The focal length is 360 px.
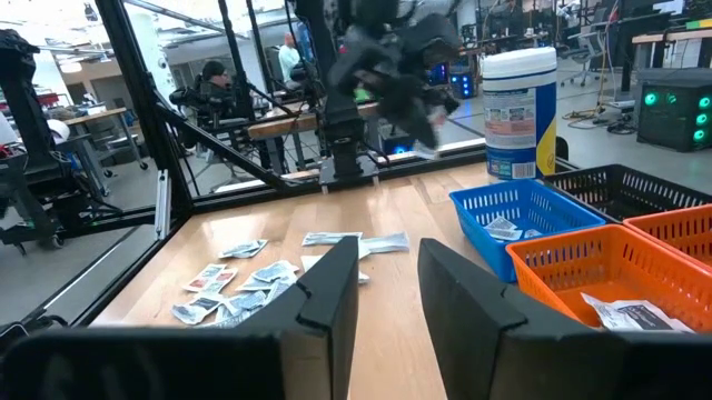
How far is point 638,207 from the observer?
45.6 cm

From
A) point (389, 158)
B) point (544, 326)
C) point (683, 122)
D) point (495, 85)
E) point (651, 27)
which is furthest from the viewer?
point (651, 27)

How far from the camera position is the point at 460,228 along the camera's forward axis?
498 mm

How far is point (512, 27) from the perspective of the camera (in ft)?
12.37

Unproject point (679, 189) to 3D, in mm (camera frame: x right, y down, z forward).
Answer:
(370, -14, 409)

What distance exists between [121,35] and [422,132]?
0.55 m

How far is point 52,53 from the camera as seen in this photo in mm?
3371

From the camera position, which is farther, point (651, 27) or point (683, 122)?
point (651, 27)

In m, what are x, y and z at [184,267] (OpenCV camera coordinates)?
(-0.261, 0.099, 0.541)

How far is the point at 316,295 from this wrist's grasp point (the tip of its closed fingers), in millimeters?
45

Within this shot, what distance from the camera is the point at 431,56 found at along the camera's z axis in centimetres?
41.3

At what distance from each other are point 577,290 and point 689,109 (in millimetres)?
3014

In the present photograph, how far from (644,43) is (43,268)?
4.72m

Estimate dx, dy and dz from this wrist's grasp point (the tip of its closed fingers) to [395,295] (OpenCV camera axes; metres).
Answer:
(0.031, 0.082, 0.277)

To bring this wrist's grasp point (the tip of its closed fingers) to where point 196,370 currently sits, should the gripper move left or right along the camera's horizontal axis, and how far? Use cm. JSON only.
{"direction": "left", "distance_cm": 2.5}

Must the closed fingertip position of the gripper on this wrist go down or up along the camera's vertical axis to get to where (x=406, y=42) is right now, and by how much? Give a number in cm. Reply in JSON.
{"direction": "up", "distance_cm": 20.3}

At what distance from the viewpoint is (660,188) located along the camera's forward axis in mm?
430

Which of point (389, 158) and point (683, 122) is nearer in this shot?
point (389, 158)

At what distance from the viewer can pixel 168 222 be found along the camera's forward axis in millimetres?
636

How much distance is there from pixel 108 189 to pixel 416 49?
124.43 inches

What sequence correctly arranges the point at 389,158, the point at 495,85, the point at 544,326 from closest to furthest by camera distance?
the point at 544,326 → the point at 495,85 → the point at 389,158

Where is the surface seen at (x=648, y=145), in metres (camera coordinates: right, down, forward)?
(2.217, -0.430, 2.715)

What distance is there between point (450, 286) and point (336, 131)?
2.140 feet

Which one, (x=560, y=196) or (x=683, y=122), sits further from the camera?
(x=683, y=122)

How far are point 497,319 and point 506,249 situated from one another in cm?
30.4

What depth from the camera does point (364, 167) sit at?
2.486 feet

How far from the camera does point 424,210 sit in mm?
575
